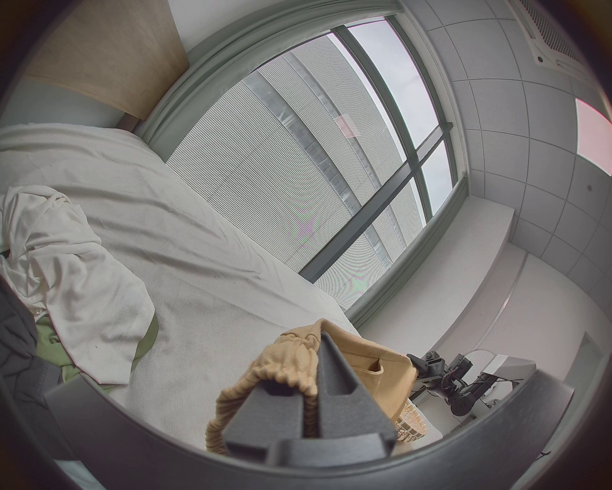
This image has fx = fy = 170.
Please tell me the depth of the spot at x=233, y=208 as seen from the camera.
A) 40.2 inches
B) 81.3 inches
A
Compare the depth of the spot at x=346, y=132 and the spot at x=406, y=323; which is closer to the camera?
A) the spot at x=346, y=132
B) the spot at x=406, y=323
A
Estimate how far the spot at x=448, y=256 lies from the spot at x=406, y=323 in the physical scene.
A) 40.1 inches
B) 24.0 inches
A
Does the spot at x=209, y=338 or the spot at x=388, y=128 sit farther from the camera?
A) the spot at x=388, y=128
B) the spot at x=209, y=338
A
Which has the larger depth value, the spot at x=327, y=159 or the spot at x=448, y=256?
A) the spot at x=448, y=256
B) the spot at x=327, y=159
A
